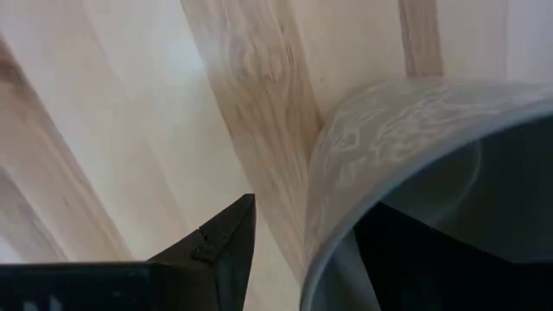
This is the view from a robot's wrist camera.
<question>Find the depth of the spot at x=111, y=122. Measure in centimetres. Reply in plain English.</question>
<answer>14.0 cm, roughly.</answer>
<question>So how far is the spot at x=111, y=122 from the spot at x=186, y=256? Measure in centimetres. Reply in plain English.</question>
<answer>Just about 11.0 cm.</answer>
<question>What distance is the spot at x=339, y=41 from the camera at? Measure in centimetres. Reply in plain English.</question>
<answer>Approximately 13.9 cm.</answer>
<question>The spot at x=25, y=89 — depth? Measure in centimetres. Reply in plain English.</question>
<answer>It's roughly 13.6 cm from the lens.</answer>
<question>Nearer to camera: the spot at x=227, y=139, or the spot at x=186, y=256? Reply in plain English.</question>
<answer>The spot at x=186, y=256 is in front.</answer>
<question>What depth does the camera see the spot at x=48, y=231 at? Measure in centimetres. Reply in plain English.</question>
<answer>The depth is 15.8 cm.</answer>
